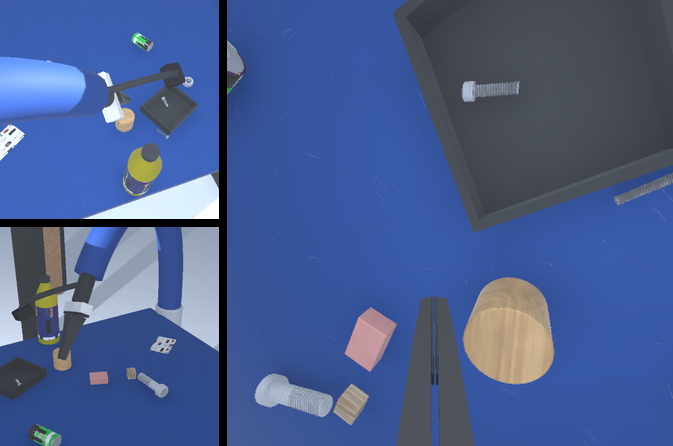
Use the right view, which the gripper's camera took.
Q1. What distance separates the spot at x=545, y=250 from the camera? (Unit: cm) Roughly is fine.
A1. 16 cm.

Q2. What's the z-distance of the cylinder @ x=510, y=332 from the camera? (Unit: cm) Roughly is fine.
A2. 13 cm.

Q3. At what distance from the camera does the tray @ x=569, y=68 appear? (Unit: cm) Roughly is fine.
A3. 14 cm.

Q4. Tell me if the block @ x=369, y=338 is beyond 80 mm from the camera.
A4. Yes.

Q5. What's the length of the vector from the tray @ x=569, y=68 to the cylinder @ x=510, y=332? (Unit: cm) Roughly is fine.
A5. 13 cm.

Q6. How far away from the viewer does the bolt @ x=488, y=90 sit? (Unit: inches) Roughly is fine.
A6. 6 in.

